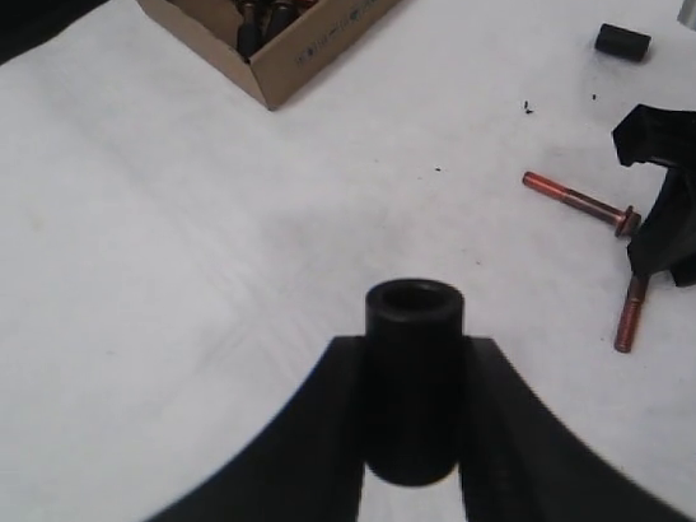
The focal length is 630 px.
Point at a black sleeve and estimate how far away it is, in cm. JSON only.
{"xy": [414, 395], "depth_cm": 10.5}
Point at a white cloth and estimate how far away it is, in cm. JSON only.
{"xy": [192, 255], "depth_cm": 39.4}
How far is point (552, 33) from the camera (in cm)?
45.7
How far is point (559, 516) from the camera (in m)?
0.064
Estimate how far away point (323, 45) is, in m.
0.434
